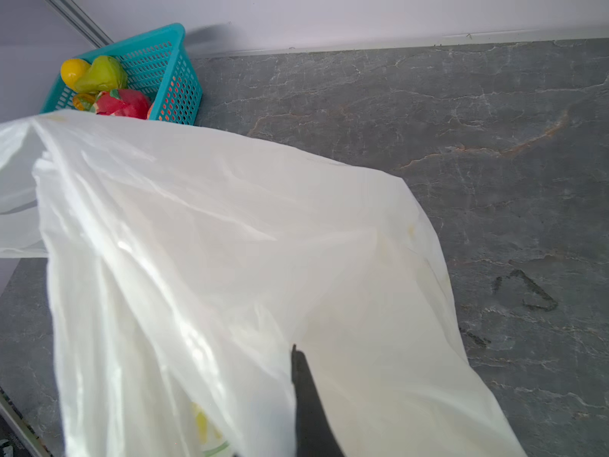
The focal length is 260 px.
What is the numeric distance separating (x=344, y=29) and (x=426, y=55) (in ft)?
0.458

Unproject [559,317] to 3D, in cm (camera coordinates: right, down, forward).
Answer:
(23.4, 7.7, 25.6)

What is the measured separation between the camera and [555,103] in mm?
308

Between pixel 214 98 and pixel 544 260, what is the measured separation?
21.23 inches

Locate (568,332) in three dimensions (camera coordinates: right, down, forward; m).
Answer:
(0.237, 0.088, 0.252)

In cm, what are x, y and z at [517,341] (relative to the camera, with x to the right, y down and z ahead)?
(20.0, 9.9, 26.0)

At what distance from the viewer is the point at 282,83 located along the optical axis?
44.4 centimetres

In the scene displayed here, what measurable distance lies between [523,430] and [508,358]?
0.174 ft

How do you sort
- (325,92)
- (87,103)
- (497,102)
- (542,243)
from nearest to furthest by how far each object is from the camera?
(542,243)
(497,102)
(325,92)
(87,103)

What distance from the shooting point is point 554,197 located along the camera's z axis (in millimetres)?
283

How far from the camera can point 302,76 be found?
434 mm

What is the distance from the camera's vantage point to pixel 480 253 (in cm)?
28.8

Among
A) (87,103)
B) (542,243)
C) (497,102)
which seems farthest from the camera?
(87,103)

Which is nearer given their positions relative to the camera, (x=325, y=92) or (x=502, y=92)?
(x=502, y=92)

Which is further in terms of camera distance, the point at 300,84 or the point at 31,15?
the point at 31,15

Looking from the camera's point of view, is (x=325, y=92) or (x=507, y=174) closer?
(x=507, y=174)

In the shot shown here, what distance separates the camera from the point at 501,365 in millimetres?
258

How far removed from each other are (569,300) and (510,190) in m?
0.111

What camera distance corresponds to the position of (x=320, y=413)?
2.54 inches

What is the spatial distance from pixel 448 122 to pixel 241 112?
1.076 feet

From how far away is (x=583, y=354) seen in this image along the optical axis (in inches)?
9.65

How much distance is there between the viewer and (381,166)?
34.6cm

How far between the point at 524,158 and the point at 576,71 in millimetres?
119
